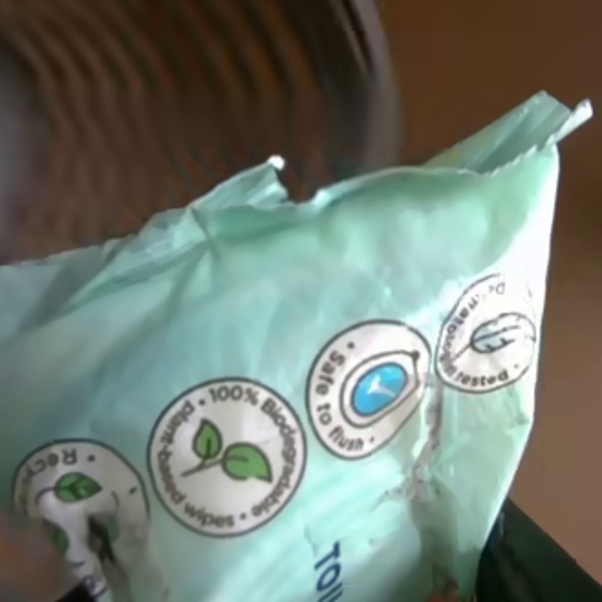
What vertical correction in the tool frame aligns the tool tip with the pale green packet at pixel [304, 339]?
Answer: About 0.038 m up.
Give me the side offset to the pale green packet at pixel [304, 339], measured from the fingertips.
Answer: It's 0.004 m left.
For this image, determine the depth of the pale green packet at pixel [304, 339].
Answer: Around 0.069 m.
